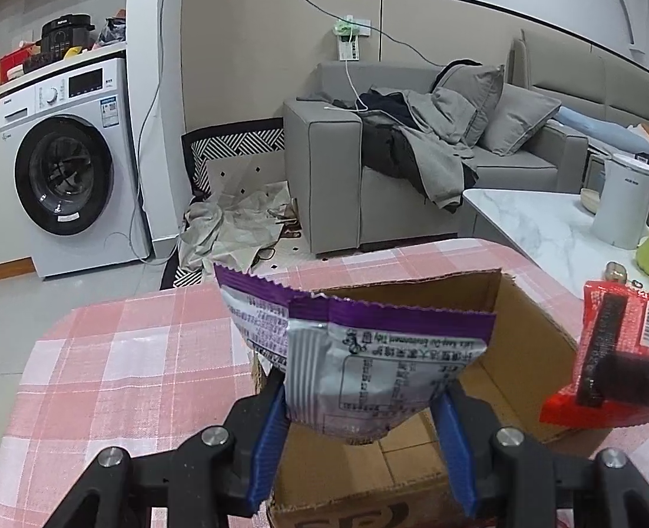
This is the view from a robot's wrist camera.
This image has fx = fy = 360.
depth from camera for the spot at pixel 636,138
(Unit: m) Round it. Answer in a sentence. The depth is 1.9 m.
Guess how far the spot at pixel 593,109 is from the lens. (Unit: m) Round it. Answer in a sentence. I'd say 2.4 m.
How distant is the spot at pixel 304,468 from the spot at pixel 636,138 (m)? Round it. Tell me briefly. About 3.2 m, straight-line.
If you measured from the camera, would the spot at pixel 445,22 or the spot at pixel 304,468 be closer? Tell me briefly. Closer: the spot at pixel 304,468
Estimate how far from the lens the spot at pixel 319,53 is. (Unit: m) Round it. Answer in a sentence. The spot at pixel 319,53 sits about 2.2 m away.
